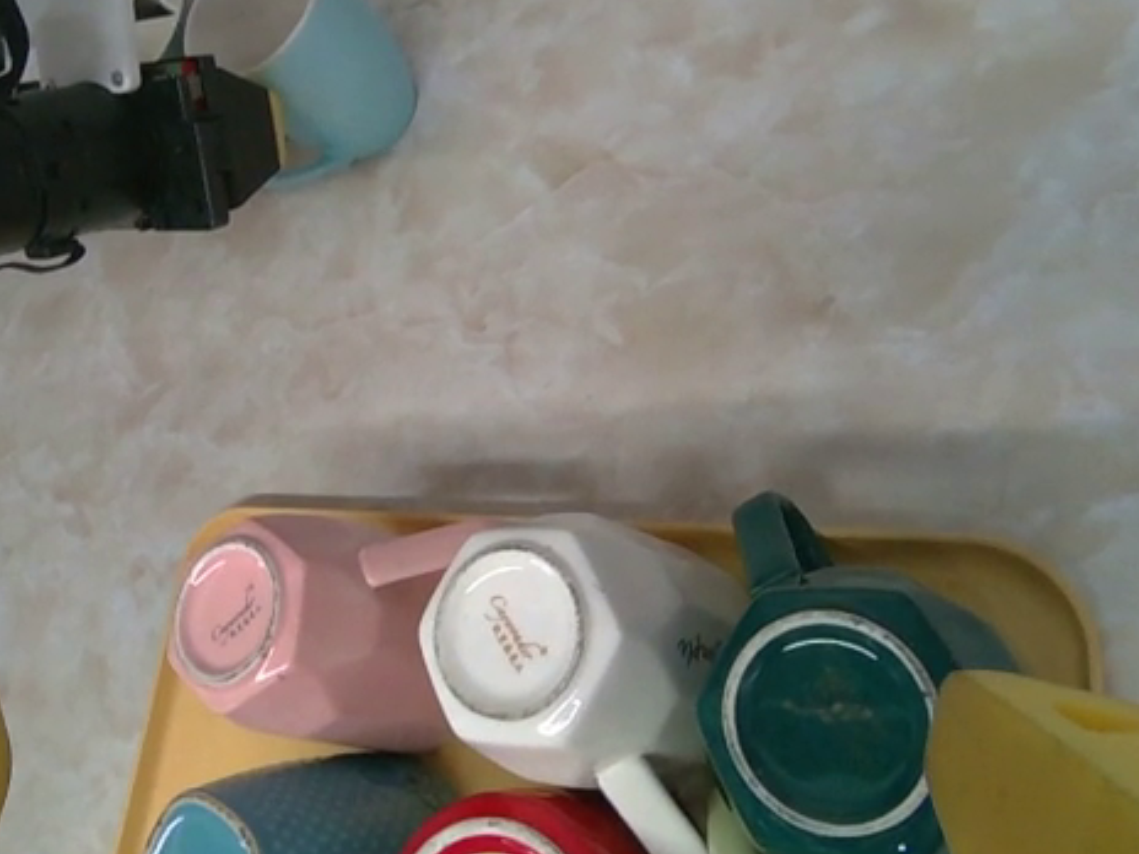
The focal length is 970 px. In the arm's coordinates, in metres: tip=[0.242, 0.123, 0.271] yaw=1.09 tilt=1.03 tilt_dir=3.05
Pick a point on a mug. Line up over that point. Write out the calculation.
Mug: at (310, 47)
Spot straight below the gripper: (830, 784)
Offset right in the picture ≈ -0.192 m
Offset up in the picture ≈ 0.331 m
Picture right, in the arm's axes = (cos(yaw), sin(yaw)) = (cos(1.09), sin(1.09)) = (0.462, 0.887)
Picture up, in the arm's axes = (-sin(yaw), cos(yaw)) = (-0.887, 0.462)
Move = offset right × picture right + offset up × picture up = -0.192 × (0.462, 0.887) + 0.331 × (-0.887, 0.462) = (-0.382, -0.017) m
New position = tip + move = (0.242, 0.123) + (-0.382, -0.017) = (-0.140, 0.106) m
Length of the move = √((-0.382)² + (-0.017)²) = 0.382 m
Already lined up (within 0.02 m)? 0.382 ≥ 0.02, so no
